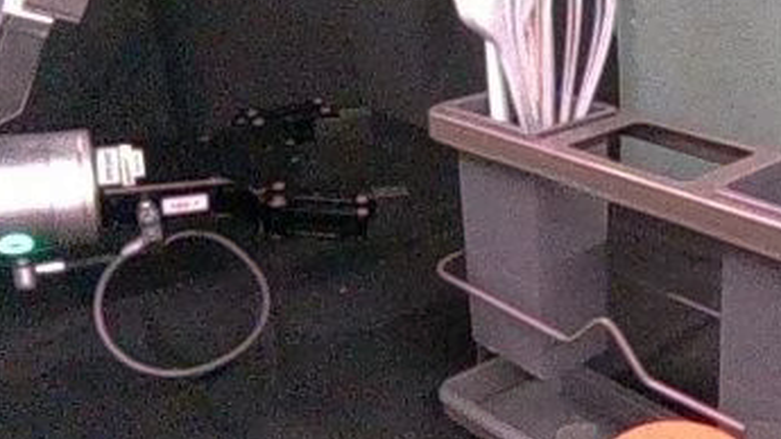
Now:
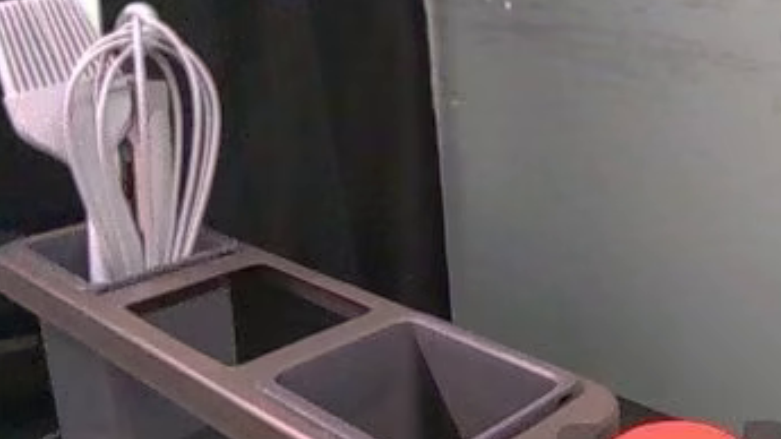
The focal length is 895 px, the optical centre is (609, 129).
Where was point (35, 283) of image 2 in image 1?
[484, 132]
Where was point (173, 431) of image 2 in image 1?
[569, 247]
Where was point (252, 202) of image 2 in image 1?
hidden
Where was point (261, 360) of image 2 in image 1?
[703, 179]
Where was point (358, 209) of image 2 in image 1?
hidden
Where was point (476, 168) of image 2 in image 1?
[651, 81]
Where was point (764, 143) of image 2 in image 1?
out of view
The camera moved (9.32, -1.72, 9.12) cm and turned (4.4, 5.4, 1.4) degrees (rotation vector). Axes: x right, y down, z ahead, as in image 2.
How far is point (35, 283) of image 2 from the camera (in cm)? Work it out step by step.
Same point in image 1: (484, 132)
Lens distortion: too large to triangulate
Estimated depth ≈ 28.0 cm
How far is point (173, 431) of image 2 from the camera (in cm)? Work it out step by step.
Same point in image 1: (569, 247)
Lens distortion: small
Corrected for the turn = (569, 247) rotated by (-4.4, -5.4, -1.4) degrees = (487, 321)
Disparity in x = 487 − 173 = 314 px
Pixels from centre = 487 − 609 = -122 px
Depth = (focal length × move right − pixels from centre × move ahead) ÷ disparity = (895 × 9.32 − (-122) × 9.12) ÷ 314 = (8341.4 − (-1112.64)) ÷ 314 = 9454.04 ÷ 314 = 30.1 cm
